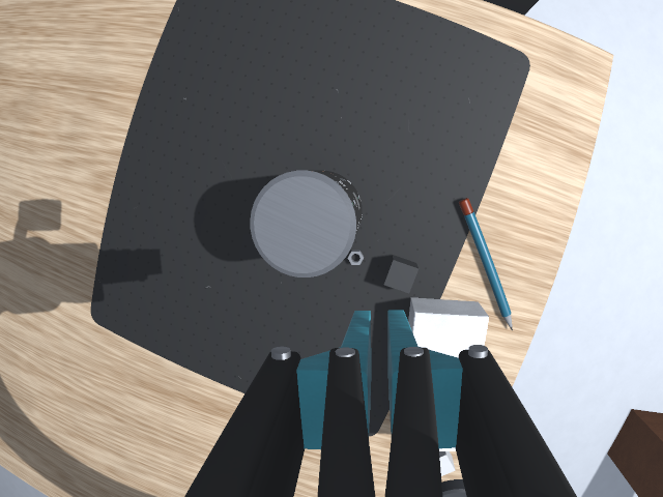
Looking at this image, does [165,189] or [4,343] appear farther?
[4,343]

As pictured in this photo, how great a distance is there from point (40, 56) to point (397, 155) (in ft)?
1.46

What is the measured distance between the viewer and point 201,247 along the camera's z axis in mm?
409

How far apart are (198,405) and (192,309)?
0.390 ft

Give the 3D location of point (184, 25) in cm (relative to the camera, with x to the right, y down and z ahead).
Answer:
(-15.3, -22.6, 37.0)

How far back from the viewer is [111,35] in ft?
1.25

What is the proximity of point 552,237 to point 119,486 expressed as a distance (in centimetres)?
65.1

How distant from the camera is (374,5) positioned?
1.140 ft

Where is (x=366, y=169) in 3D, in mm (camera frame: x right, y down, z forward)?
(31, -72, 377)

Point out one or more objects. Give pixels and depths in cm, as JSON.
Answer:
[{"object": "can", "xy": [306, 222], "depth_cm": 28.0}, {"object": "cube", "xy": [400, 273], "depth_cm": 36.6}, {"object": "pen", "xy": [486, 259], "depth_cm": 36.9}, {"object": "nut", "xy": [355, 262], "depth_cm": 38.8}]

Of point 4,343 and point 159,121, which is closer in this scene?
point 159,121

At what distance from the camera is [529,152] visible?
0.36 m

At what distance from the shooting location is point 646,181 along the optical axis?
1.19 meters

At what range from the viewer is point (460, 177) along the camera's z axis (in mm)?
369

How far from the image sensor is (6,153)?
420 millimetres

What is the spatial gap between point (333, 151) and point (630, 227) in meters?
1.36

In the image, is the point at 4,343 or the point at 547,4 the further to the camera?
the point at 547,4

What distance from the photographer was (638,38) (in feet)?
3.59
